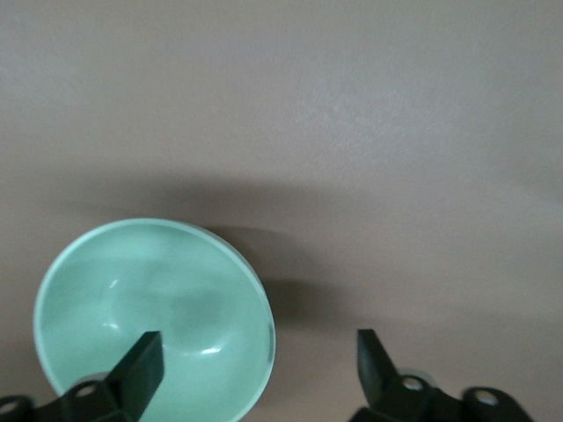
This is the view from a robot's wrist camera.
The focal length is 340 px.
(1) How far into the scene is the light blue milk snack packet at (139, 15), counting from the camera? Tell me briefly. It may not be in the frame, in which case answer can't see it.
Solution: can't see it
(2) How far from the camera would you say the green bowl at (150, 308) is? Use a full sentence. It may not be in the frame, in which case answer can't see it.
Solution: The range from the camera to the green bowl at (150, 308) is 23.0 centimetres.
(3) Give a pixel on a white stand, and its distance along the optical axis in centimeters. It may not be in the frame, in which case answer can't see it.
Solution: can't see it
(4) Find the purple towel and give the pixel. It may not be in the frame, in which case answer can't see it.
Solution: can't see it
